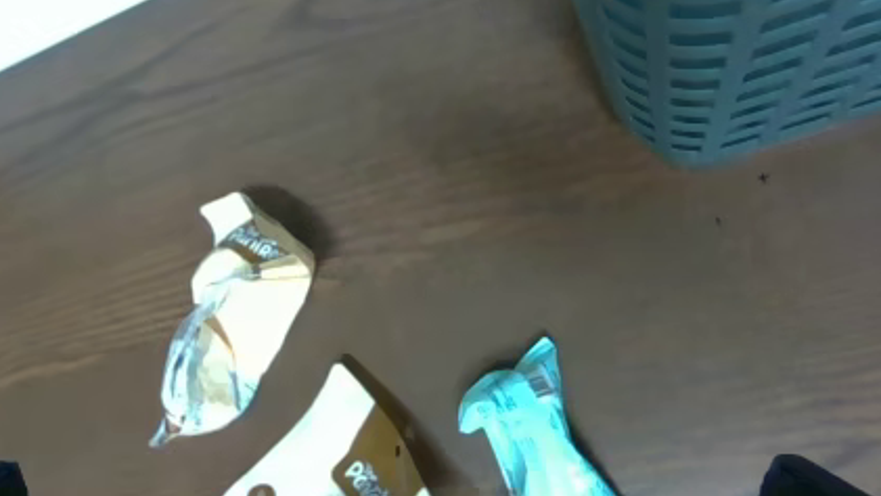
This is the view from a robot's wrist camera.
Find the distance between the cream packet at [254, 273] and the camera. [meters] Maybe 0.481 m.
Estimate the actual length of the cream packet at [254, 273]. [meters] I'd say 0.162 m.
